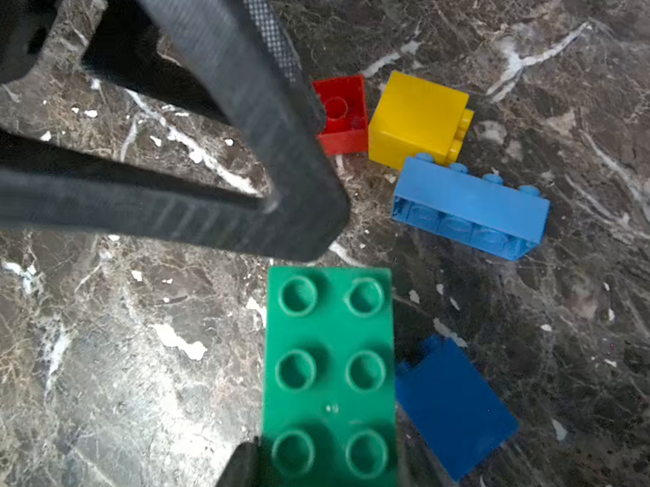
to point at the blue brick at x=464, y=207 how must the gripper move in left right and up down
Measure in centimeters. Move the gripper 6 centimetres to the right and 2 centimetres up.
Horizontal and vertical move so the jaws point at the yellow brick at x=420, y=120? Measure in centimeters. Correction is 4 centimetres to the right and 5 centimetres up.
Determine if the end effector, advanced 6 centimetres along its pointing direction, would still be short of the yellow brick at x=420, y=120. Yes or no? Yes
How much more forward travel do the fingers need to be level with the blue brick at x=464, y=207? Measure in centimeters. 10 centimetres from the fingertips.
